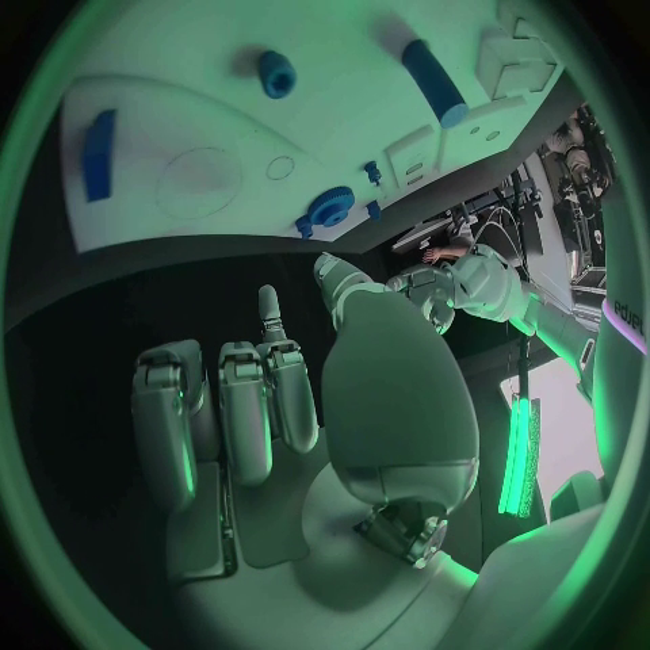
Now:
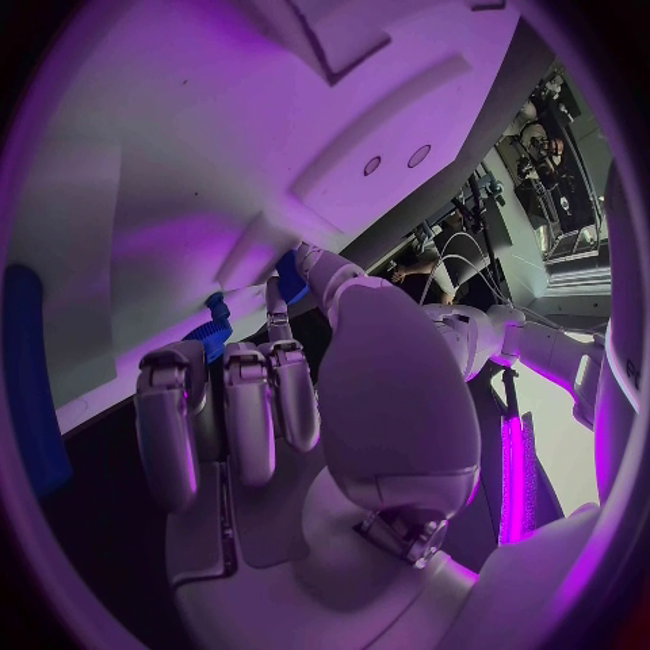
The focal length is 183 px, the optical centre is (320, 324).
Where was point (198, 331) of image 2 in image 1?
[343, 187]
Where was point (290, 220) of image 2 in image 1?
[433, 138]
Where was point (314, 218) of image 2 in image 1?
[438, 145]
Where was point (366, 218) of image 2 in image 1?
[451, 164]
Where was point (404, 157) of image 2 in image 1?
[485, 133]
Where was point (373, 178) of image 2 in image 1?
[470, 137]
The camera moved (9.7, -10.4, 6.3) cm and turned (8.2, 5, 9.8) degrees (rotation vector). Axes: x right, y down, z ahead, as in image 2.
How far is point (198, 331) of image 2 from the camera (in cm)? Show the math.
Match in image 1: (343, 187)
Lens distortion: too large to triangulate
Depth by eye ~ 14.1 cm
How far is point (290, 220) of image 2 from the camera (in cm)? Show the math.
Match in image 1: (433, 138)
Lens distortion: too large to triangulate
Depth by eye ~ 10.0 cm
